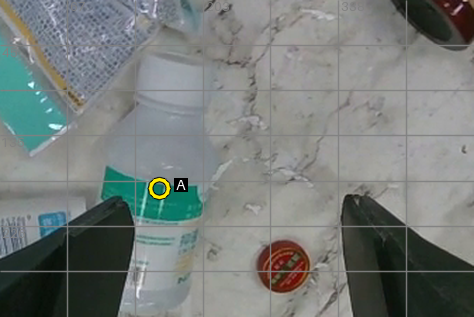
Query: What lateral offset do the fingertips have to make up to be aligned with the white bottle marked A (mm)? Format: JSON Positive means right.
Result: {"right_mm": -30}
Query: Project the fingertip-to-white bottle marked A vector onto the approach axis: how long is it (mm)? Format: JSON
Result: {"value_mm": 35}
